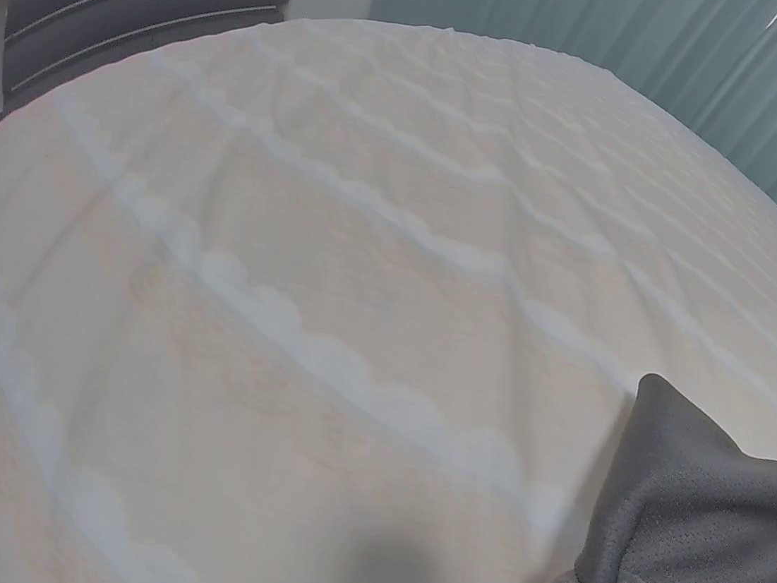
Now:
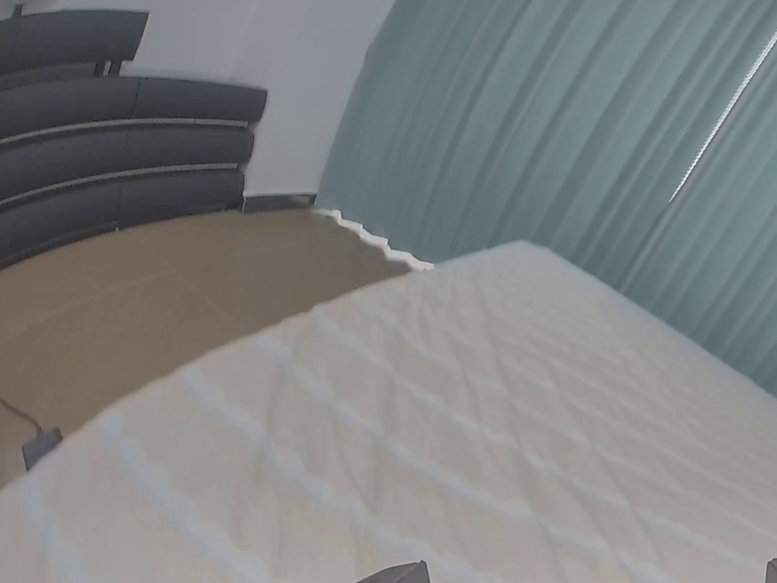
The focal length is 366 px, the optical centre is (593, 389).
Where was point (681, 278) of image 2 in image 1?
[760, 128]
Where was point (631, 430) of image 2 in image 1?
[674, 196]
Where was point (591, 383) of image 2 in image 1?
[633, 149]
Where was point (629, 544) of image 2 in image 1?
[646, 270]
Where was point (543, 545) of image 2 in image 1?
[507, 215]
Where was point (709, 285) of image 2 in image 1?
out of view
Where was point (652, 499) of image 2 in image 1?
[689, 253]
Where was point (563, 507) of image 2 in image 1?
[556, 200]
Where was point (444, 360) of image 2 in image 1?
[445, 73]
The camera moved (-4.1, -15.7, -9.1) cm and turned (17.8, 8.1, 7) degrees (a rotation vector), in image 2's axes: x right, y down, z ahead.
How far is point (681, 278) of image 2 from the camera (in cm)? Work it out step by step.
In image 1: (760, 128)
Lens distortion: too large to triangulate
Estimated depth ≈ 155.9 cm
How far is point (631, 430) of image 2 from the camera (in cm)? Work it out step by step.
In image 1: (674, 196)
Lens distortion: too large to triangulate
Estimated depth ≈ 53.2 cm
